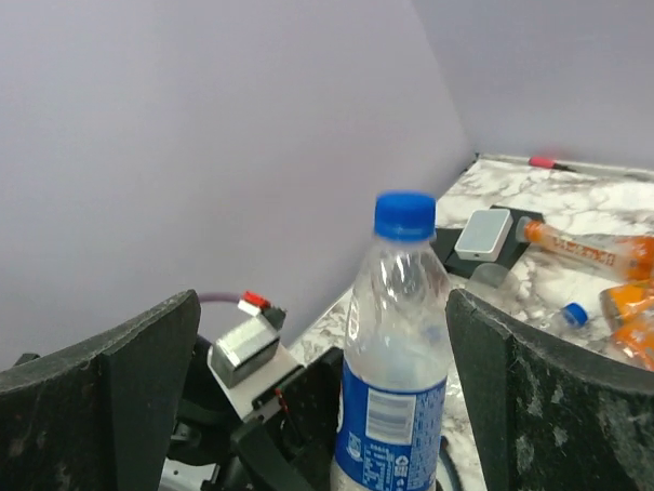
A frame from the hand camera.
farther from camera (pixel (77, 69) vs pixel (516, 96)) = Pixel (516, 96)
distance camera to pixel (15, 416) = 67 mm
Euclidean pixel (281, 426)–pixel (408, 251) = 189 mm
Euclidean distance pixel (371, 26) to pixel (77, 69) = 503 mm
